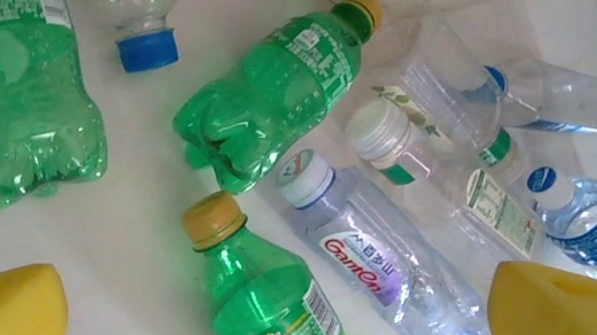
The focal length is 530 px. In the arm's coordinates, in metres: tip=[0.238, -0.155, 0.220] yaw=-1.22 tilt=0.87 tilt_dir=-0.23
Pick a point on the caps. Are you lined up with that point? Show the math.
Caps: at (146, 51)
Spot straight below the gripper: (55, 252)
Gap right in the image ≈ 0.030 m
Gap up in the image ≈ 0.101 m
Image right, in the arm's axes = (cos(yaw), sin(yaw)) = (cos(-1.22), sin(-1.22)) = (0.344, -0.939)
Image up, in the arm's axes = (-sin(yaw), cos(yaw)) = (0.939, 0.344)
Move = gap right * image right + gap up * image up = 0.030 * (0.344, -0.939) + 0.101 * (0.939, 0.344) = (0.105, 0.007) m
Goal = tip + move = (0.238, -0.155) + (0.105, 0.007) = (0.343, -0.148) m
Distance to move = sqrt(0.105^2 + 0.007^2) = 0.105 m
Lined up (within 0.02 m)? 0.105 >= 0.02, so no
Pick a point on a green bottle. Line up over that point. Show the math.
Green bottle: at (6, 89)
Spot straight below the gripper: (55, 252)
Gap right in the image ≈ -0.035 m
Gap up in the image ≈ 0.067 m
Image right, in the arm's axes = (cos(yaw), sin(yaw)) = (cos(-1.22), sin(-1.22)) = (0.344, -0.939)
Image up, in the arm's axes = (-sin(yaw), cos(yaw)) = (0.939, 0.344)
Move = gap right * image right + gap up * image up = -0.035 * (0.344, -0.939) + 0.067 * (0.939, 0.344) = (0.051, 0.056) m
Goal = tip + move = (0.238, -0.155) + (0.051, 0.056) = (0.289, -0.099) m
Distance to move = sqrt(0.051^2 + 0.056^2) = 0.076 m
Lined up already (within 0.02 m)? 0.076 >= 0.02, so no
